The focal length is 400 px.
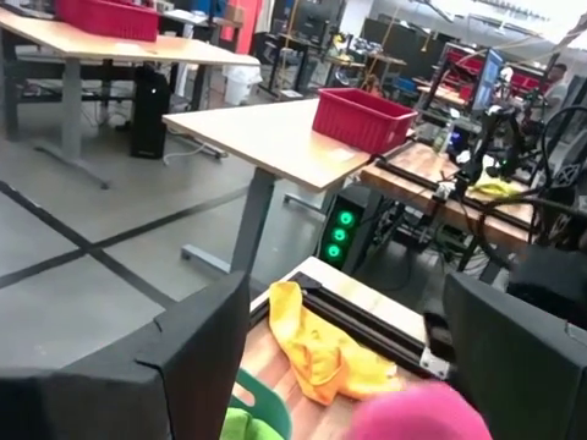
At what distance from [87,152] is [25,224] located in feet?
3.368

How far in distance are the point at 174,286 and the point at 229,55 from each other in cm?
230.2

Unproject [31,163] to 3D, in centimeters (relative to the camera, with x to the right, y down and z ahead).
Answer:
(-170.6, -37.1, 266.2)

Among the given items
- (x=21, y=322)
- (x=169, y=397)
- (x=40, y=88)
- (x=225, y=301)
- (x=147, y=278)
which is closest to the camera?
(x=169, y=397)

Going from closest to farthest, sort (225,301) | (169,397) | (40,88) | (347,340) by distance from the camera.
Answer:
1. (169,397)
2. (225,301)
3. (347,340)
4. (40,88)

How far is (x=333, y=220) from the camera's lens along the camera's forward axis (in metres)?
2.428

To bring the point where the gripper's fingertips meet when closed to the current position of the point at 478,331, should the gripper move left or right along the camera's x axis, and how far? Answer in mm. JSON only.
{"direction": "right", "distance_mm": 25}

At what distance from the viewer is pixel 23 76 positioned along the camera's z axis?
8.965ft

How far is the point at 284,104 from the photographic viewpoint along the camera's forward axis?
7.998 ft

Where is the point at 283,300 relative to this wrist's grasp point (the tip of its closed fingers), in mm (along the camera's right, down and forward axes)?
(-35, 132, 647)

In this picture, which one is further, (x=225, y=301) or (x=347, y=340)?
(x=347, y=340)

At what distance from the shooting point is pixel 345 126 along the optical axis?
2.009 m

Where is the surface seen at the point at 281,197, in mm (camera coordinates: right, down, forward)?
(-90, -185, 3254)

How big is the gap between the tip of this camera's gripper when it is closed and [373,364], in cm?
63.9

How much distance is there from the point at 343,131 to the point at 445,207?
68.2cm

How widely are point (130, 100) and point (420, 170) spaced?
2.840 metres

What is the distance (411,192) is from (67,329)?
1.516 meters

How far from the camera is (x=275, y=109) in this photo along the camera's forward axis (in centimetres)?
228.4

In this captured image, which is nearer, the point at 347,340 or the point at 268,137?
the point at 347,340

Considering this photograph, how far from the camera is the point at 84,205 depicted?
7.913 feet

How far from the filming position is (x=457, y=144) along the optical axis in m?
2.333

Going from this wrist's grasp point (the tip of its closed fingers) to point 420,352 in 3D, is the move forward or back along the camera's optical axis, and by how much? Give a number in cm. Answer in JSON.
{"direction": "forward", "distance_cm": 62.8}

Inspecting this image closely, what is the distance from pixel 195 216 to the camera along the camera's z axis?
261.5 cm

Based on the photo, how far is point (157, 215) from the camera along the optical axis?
251.7 centimetres

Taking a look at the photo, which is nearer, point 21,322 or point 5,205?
point 21,322

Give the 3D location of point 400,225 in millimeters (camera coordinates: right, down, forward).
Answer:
(767, 39, 2793)

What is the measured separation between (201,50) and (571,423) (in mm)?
3628
